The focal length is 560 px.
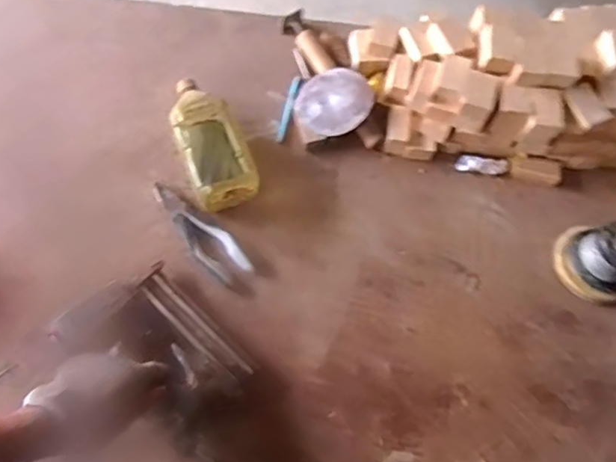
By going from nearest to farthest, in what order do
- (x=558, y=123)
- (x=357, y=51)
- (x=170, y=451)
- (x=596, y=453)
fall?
(x=170, y=451), (x=596, y=453), (x=558, y=123), (x=357, y=51)

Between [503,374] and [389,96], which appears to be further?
[389,96]

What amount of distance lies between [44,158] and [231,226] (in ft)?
1.025

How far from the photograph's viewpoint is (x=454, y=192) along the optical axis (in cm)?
86.6

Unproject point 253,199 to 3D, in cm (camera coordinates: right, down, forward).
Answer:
(-8.2, -4.6, 82.7)

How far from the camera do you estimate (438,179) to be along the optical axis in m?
0.873

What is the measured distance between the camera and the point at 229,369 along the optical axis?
70.5cm

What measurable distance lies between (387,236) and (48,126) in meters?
0.557

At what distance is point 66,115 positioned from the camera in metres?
0.866

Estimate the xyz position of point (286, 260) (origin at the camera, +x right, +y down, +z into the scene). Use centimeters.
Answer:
(-3.2, 4.3, 79.8)

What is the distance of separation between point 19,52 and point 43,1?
0.111m

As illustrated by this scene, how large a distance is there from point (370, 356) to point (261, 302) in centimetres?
16.4

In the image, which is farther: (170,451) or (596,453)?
(596,453)

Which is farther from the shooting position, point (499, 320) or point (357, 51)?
point (357, 51)

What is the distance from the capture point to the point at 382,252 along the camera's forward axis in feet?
2.698

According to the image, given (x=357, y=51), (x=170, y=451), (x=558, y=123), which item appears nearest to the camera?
(x=170, y=451)

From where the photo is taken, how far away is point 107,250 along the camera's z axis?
76.8 cm

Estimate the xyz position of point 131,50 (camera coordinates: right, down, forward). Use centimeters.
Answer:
(-29.7, -30.4, 92.1)

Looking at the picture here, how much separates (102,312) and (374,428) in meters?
0.382

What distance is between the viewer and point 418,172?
0.875 metres

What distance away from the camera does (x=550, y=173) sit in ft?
2.873

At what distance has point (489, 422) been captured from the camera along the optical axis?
0.739m

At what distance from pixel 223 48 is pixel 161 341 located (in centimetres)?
50.0
